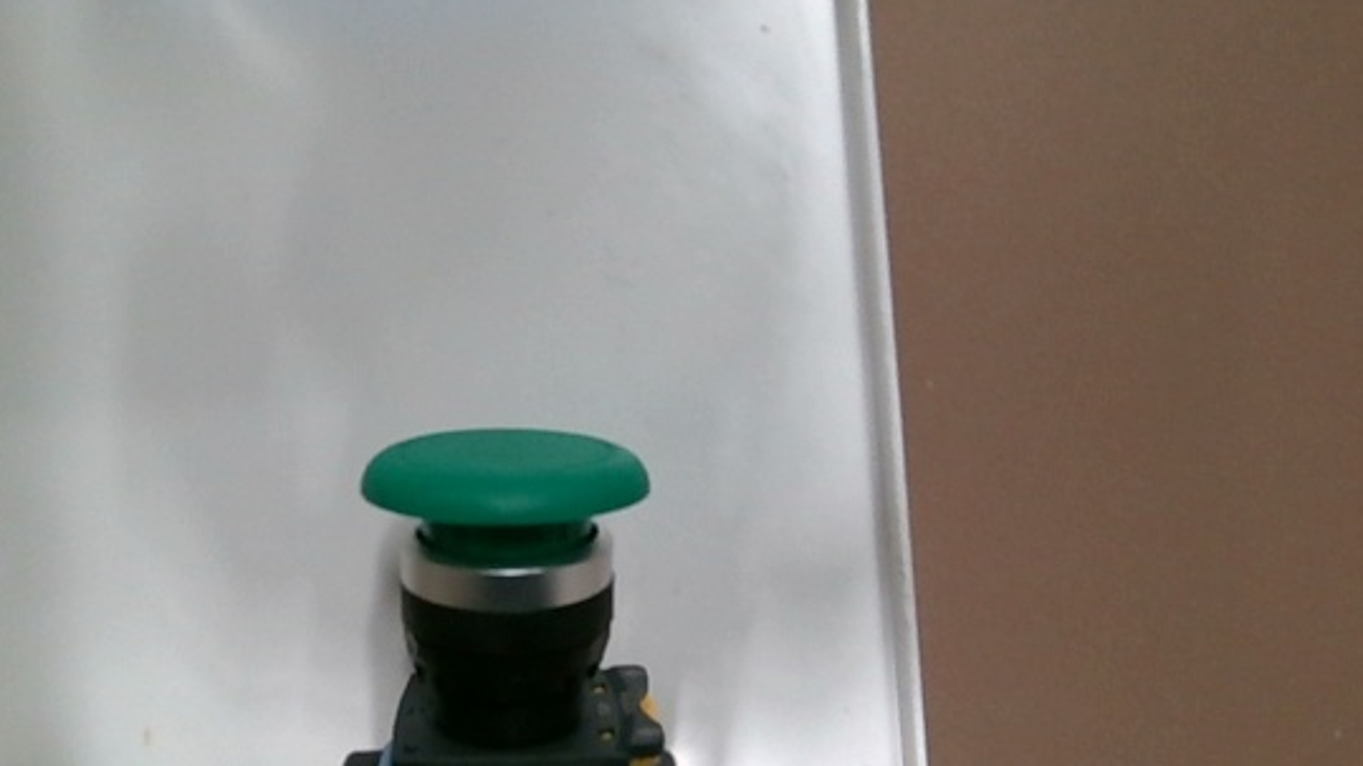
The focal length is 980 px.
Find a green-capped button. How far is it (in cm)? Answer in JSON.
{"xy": [464, 479], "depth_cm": 12.6}
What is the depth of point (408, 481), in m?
0.128
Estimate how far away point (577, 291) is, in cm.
16.7
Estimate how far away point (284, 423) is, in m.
0.171
